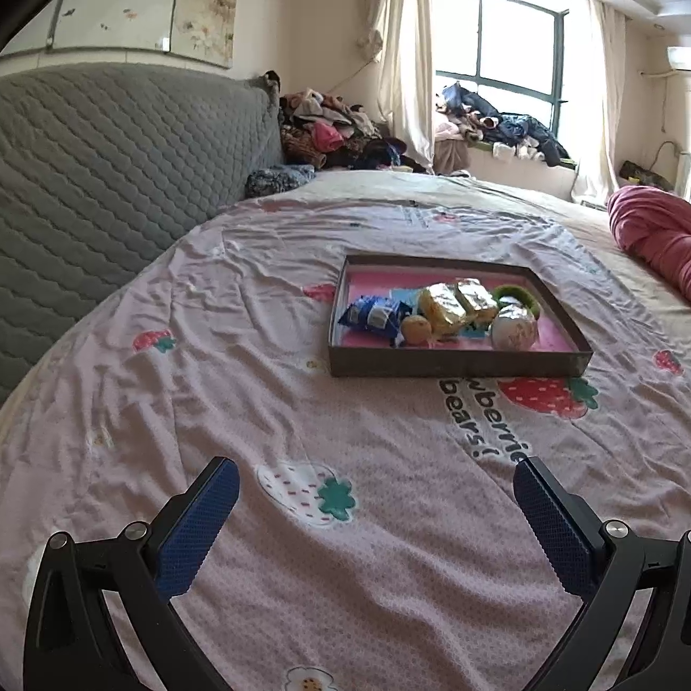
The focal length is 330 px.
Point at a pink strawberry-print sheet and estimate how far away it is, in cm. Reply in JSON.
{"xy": [427, 584], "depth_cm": 17.0}
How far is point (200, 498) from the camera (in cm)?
7.9
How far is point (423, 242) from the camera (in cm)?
59.2
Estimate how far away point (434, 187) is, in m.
1.194
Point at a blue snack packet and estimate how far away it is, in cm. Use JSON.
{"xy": [377, 315], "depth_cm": 36.6}
